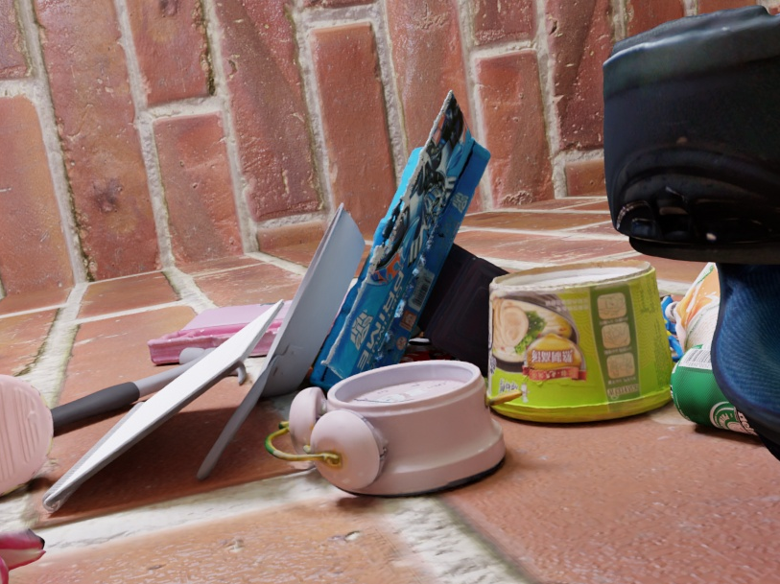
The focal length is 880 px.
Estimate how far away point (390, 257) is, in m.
0.707
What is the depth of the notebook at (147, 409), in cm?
69.9
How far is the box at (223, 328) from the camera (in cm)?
111.0
